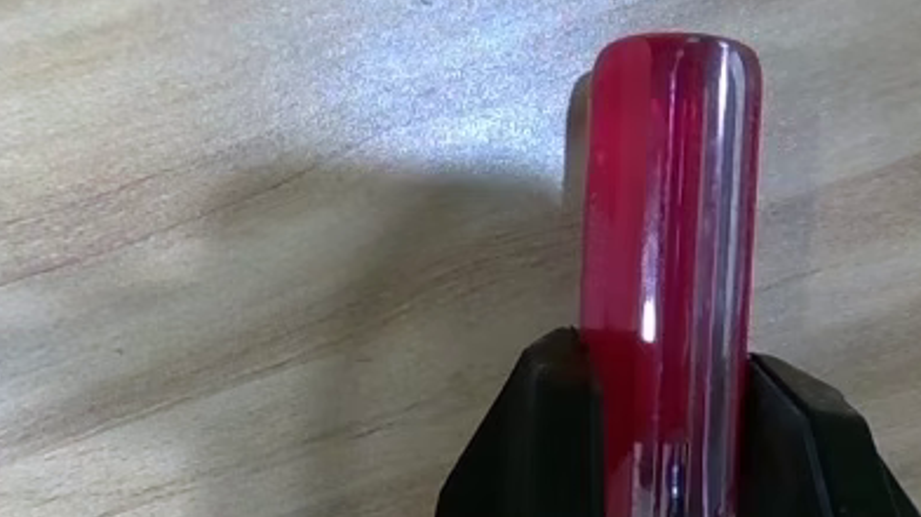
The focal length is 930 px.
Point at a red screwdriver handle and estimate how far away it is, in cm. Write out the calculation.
Position in the image: (668, 231)
Opposite edges: (582, 339), (747, 347)
Size in the image = √((747 - 582)² + (347 - 339)²) = 165 px
Actual size ≈ 2.0 cm
Distance = focal length · actual size / size in the image = 930 · 2.0 / 165 = 11.3 cm
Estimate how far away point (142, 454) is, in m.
0.123
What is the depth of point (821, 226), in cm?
13.2
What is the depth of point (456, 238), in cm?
12.6
